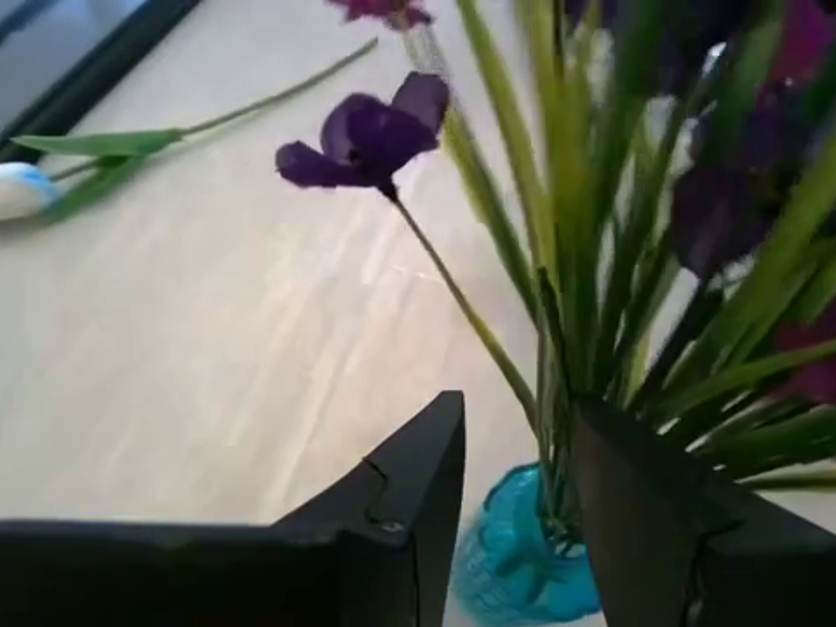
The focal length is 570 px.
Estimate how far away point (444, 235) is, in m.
0.401
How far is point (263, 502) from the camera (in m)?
0.298
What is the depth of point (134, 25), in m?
0.445
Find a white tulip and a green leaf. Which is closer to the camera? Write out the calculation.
White tulip: pixel (4, 190), depth ≈ 33.4 cm
Green leaf: pixel (143, 141), depth ≈ 38.4 cm
Compare the depths: 33.4 < 38.4
Answer: white tulip
